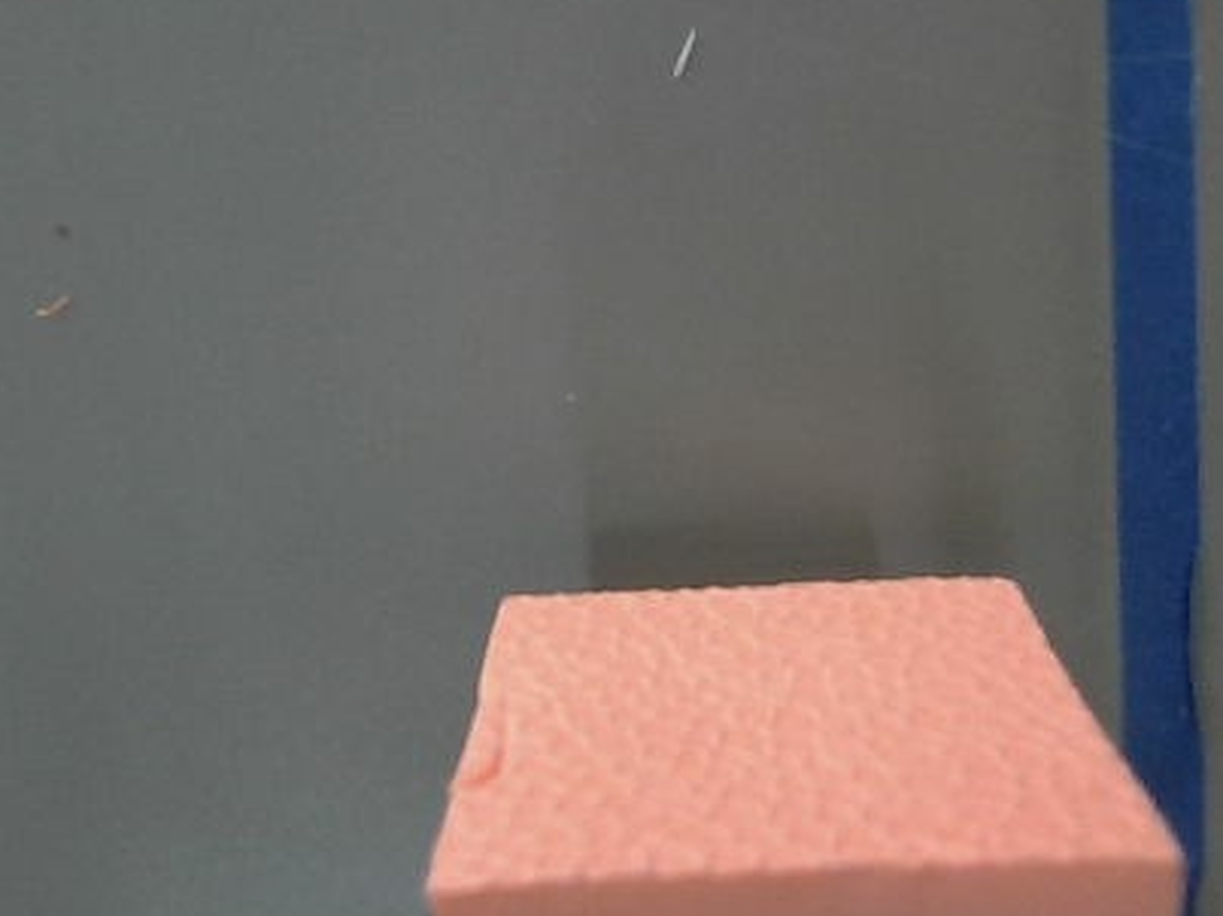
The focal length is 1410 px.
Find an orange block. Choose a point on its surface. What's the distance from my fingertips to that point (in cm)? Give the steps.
Where the fingertips would meet: pixel (766, 903), depth ≈ 16.0 cm
Orange block: pixel (799, 847), depth ≈ 10.9 cm
Ahead = object depth - fingertip depth = 10.9 - 16.0 = -5.1 cm
Right of the fingertips ≈ -0.1 cm
Down from the fingertips ≈ -2.3 cm
Total distance = √(ahead² + right² + down²) = √((-5.1)² + (-0.1)² + (-2.3)²) = 5.6 cm
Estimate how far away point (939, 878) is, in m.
0.107
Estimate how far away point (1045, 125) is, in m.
0.169
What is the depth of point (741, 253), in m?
0.175
